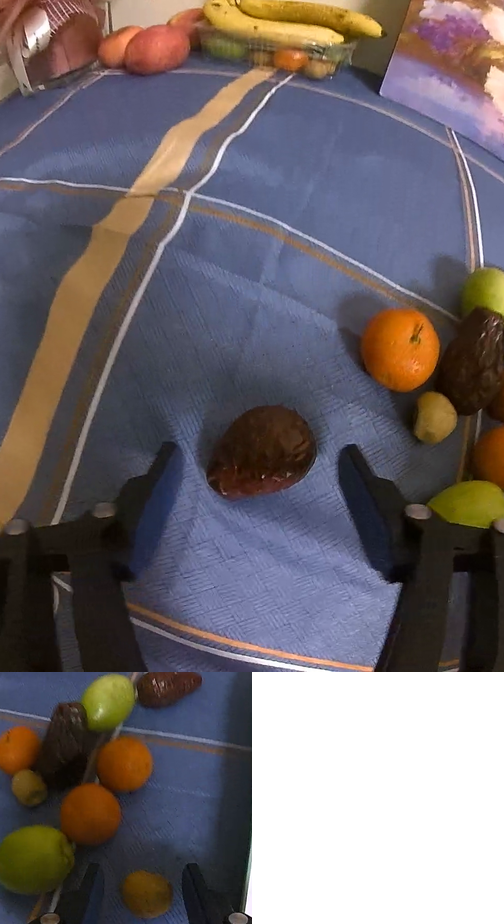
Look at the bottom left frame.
If you measured from the camera, would the small yellow-orange fruit at (147, 893) or the small yellowish fruit at (28, 787) be closer? Tell me briefly.

The small yellow-orange fruit.

Tell me if the small yellow-orange fruit at (147, 893) would slide into a 5.4 centimetres opening without touching the sides. (yes/no)

Yes.

